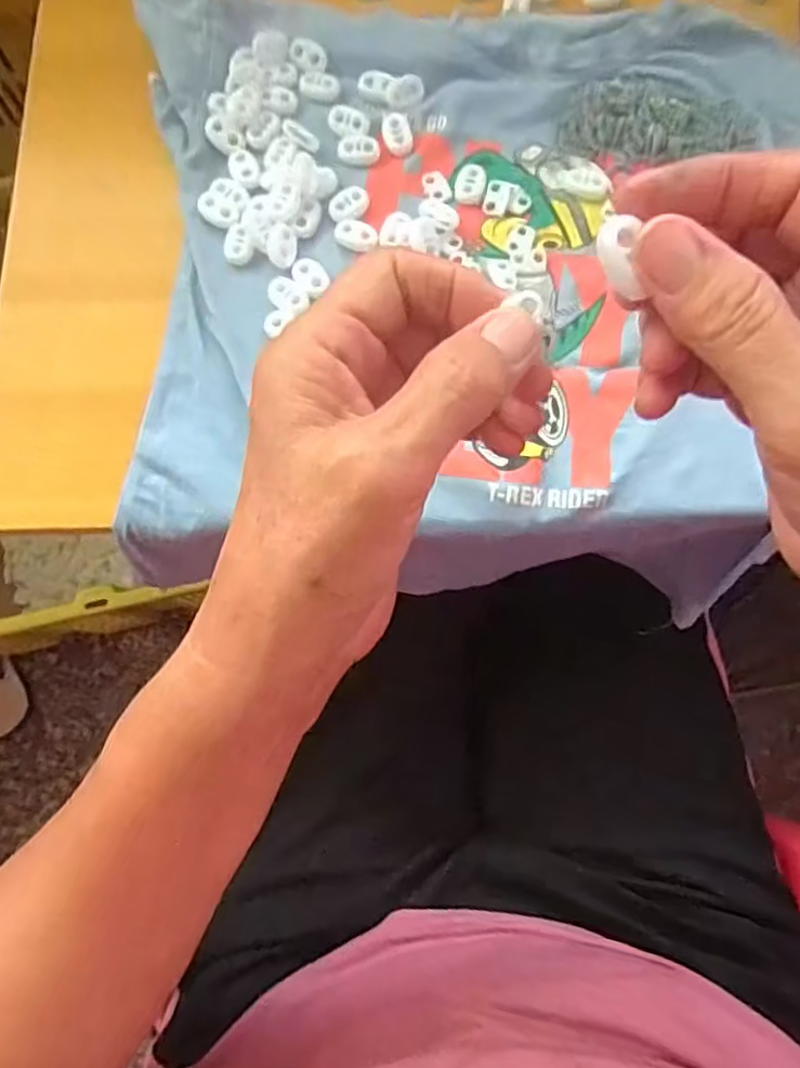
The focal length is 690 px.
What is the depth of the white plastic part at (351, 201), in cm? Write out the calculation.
Endpoints: (328, 204), (369, 203)
True size ≈ 2.1 cm
Size in the image = √((369 − 328)² + (204 − 203)²) = 41 px
Distance = focal length × true size ÷ size in the image = 690 × 2.1 ÷ 41 = 35.3 cm
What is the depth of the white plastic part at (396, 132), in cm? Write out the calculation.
Endpoints: (396, 112), (397, 157)
True size ≈ 2.4 cm
Size in the image = √((397 − 396)² + (157 − 112)²) = 45 px
Distance = focal length × true size ÷ size in the image = 690 × 2.4 ÷ 45 = 36.8 cm
